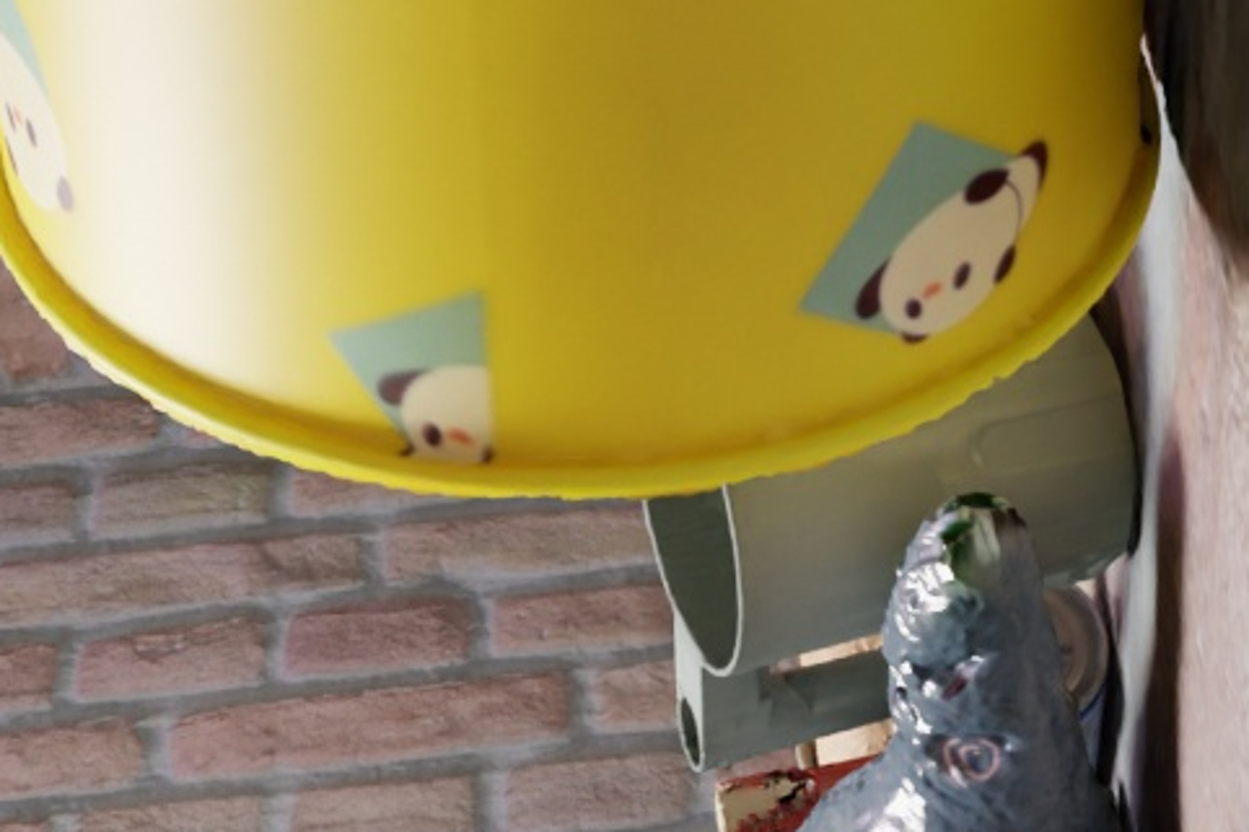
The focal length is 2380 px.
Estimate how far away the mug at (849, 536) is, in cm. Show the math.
Edge pixels: (672, 651), (1137, 455)
Physical size ≈ 12.6 cm
Size in pixels = √((1137 - 672)² + (651 - 455)²) = 505 px
Depth = focal length · physical size / size in pixels = 2380 · 12.6 / 505 = 59.4 cm
